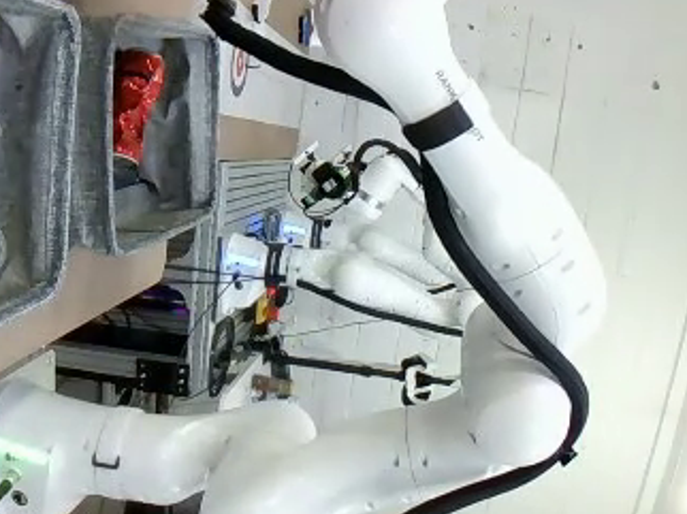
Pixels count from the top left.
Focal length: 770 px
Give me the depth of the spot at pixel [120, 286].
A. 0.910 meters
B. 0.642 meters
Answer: A
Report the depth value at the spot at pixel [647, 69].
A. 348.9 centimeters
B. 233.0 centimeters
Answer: A
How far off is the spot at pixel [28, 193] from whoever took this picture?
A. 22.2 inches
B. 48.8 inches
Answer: A
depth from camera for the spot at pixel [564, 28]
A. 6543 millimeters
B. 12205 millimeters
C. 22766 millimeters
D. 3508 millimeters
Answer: D
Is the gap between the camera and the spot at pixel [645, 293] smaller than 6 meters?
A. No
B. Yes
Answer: B
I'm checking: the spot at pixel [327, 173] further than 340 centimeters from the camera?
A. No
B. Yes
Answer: A
